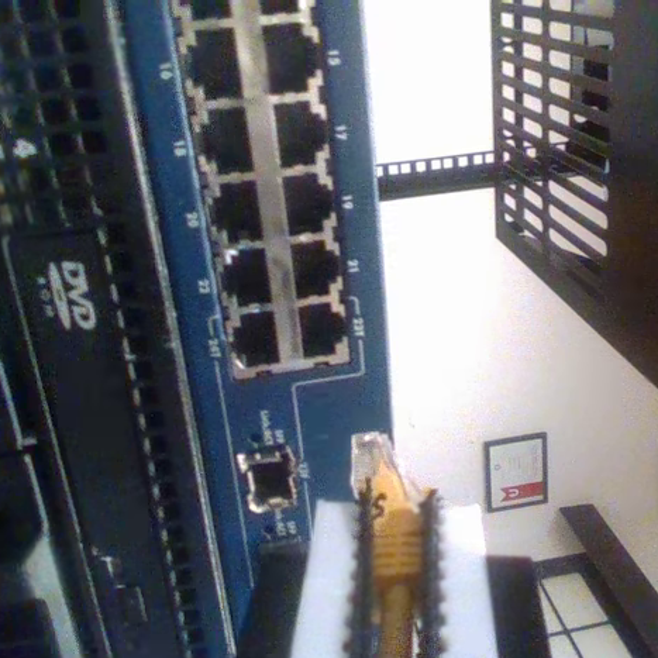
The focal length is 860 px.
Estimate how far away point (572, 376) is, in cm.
330.2
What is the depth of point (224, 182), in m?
0.17
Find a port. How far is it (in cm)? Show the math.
Pixel: (269, 468)
Edge pixels: (246, 484), (294, 473)
Apparent span = √((294 − 246)² + (484 − 473)²) = 49 px
Real span ≈ 1.1 cm
Depth = focal length × real span ÷ apparent span = 860 × 1.1 ÷ 49 = 19.3 cm
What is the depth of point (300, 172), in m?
0.17
